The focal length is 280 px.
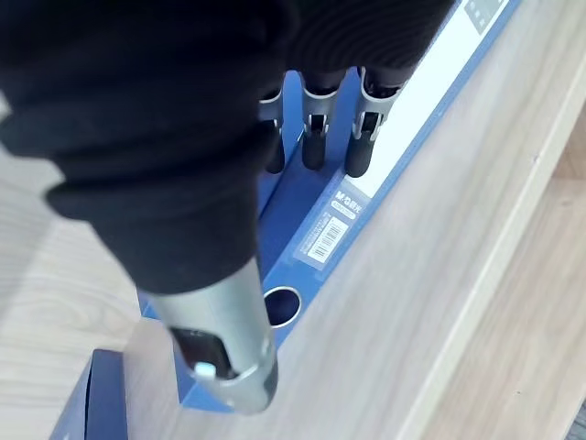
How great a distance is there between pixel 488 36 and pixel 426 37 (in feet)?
0.396

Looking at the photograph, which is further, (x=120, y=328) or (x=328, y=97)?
(x=120, y=328)

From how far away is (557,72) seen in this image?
0.121 metres

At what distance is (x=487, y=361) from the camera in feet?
1.328

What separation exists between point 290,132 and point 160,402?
10.50 inches

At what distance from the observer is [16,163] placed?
0.282 metres

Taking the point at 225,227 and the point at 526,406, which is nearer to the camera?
the point at 225,227

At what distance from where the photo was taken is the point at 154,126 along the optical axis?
0.141 ft

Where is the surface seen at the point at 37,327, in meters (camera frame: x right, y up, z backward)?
(-0.295, -0.116, -0.330)

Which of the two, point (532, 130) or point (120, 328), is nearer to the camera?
point (532, 130)

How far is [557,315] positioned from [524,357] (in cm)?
7.3

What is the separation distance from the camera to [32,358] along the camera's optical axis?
0.335m

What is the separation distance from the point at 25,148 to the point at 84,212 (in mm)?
15

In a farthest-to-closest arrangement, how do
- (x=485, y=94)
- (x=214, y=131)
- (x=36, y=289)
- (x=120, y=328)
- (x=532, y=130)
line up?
1. (x=120, y=328)
2. (x=36, y=289)
3. (x=485, y=94)
4. (x=532, y=130)
5. (x=214, y=131)

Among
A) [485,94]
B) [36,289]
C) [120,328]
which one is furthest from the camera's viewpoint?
[120,328]

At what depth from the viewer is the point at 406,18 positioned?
0.059m

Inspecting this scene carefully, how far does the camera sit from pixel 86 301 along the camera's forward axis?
35.2cm

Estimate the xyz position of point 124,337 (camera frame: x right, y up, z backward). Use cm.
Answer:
(-22.2, -14.9, -38.7)

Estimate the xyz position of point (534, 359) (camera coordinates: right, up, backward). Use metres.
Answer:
(0.343, -0.177, -0.372)

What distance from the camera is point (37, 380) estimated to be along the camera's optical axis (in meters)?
0.344

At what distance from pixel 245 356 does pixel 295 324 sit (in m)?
0.109

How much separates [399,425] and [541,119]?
0.143 meters

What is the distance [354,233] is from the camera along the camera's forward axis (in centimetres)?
16.2
